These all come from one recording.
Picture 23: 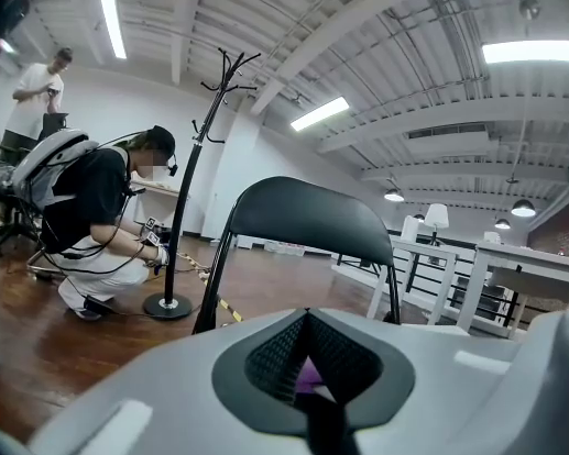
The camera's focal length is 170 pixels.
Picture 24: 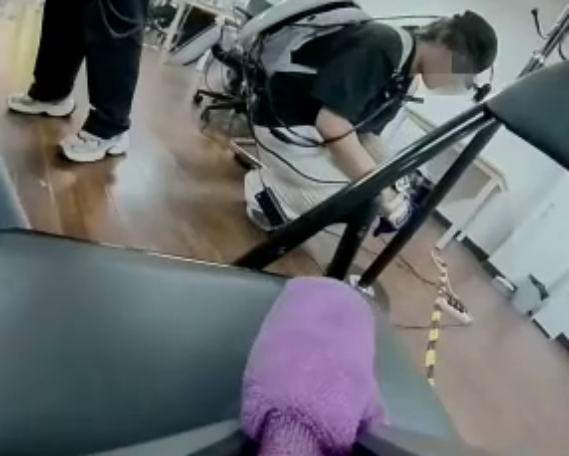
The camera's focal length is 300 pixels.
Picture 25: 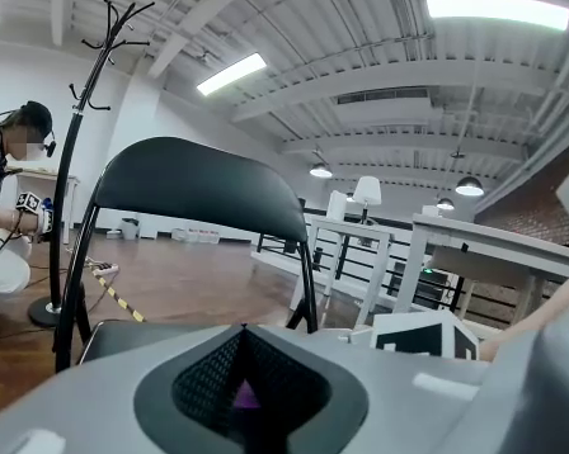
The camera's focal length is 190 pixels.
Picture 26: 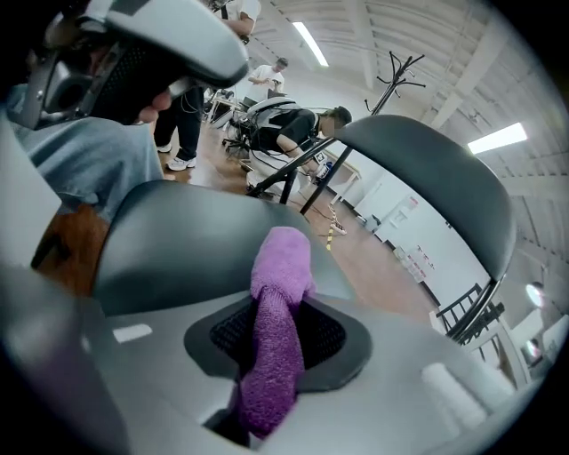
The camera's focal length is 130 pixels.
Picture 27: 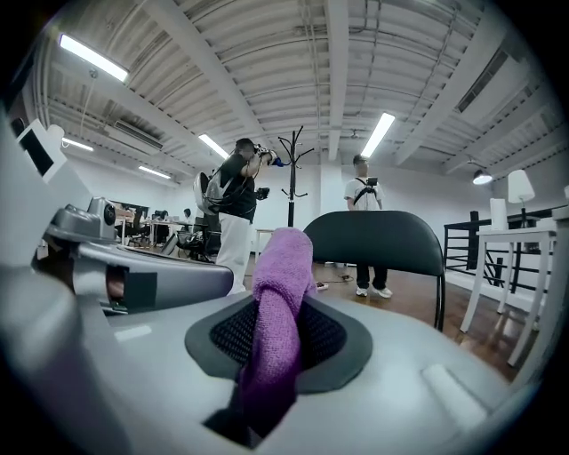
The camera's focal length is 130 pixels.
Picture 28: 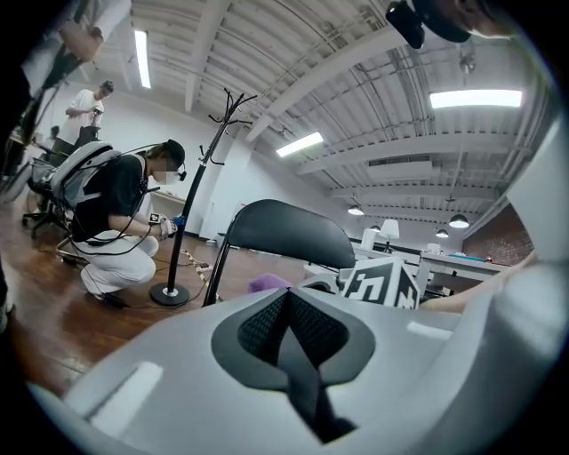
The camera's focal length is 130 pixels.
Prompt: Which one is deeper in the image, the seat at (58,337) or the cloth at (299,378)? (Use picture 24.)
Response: seat

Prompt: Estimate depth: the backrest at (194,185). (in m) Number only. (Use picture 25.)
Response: 0.33

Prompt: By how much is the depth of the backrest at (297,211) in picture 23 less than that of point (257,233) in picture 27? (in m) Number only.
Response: 2.39

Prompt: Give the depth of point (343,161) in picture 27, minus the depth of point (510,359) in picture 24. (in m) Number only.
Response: 1.91

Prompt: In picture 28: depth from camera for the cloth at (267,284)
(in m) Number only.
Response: 0.21

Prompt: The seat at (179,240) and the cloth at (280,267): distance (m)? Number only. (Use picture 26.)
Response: 0.13

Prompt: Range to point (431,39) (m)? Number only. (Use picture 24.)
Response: 0.76

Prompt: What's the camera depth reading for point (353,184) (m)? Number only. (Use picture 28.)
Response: 4.15

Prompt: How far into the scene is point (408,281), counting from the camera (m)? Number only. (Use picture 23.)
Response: 1.93

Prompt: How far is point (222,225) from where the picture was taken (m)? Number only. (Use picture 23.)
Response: 3.00

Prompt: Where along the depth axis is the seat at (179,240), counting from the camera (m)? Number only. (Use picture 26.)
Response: 0.14

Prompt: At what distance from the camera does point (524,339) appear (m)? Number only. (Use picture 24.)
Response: 1.62

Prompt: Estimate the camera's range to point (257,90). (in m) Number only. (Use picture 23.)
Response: 2.57

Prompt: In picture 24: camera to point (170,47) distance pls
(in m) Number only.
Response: 3.74

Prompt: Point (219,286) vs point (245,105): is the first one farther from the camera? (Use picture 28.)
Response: no

